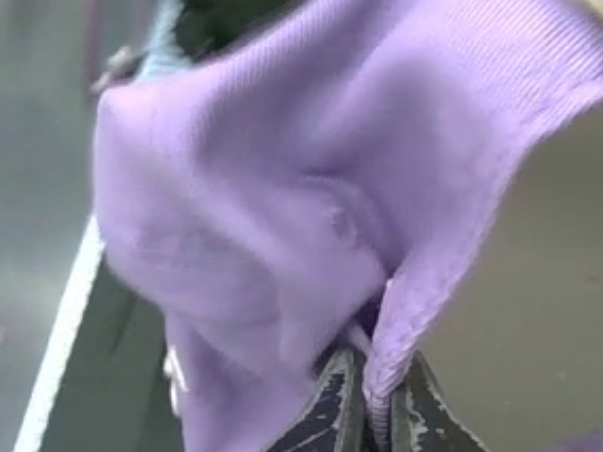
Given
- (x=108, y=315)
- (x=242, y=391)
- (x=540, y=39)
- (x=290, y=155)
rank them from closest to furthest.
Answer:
(x=540, y=39)
(x=290, y=155)
(x=242, y=391)
(x=108, y=315)

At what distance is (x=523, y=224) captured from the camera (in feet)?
1.82

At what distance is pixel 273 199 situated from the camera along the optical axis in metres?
0.14

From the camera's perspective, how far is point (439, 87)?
0.387 feet

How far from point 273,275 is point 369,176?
0.02 meters

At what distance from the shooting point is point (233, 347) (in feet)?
0.51

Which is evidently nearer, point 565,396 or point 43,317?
point 565,396

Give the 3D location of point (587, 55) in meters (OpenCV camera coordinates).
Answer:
(0.037, -0.022, 0.104)

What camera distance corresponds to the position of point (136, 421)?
0.49 m

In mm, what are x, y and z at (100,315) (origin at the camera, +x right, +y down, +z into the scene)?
(-122, 56, 526)

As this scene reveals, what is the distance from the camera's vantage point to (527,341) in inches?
20.05

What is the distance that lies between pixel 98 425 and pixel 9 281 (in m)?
0.12

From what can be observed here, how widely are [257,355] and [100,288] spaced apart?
39.8 centimetres

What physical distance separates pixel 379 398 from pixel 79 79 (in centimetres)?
56.7

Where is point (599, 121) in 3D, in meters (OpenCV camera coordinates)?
(0.224, -0.079, 0.604)

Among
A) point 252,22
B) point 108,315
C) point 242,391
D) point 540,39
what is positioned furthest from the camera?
point 108,315

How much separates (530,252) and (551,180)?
0.208 feet

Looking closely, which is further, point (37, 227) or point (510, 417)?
point (37, 227)

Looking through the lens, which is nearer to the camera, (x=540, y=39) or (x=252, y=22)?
(x=540, y=39)

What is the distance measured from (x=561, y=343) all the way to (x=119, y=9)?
427mm

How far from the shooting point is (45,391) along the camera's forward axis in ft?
1.65

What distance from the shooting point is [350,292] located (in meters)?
0.14

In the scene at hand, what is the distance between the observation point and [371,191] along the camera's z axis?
0.460ft
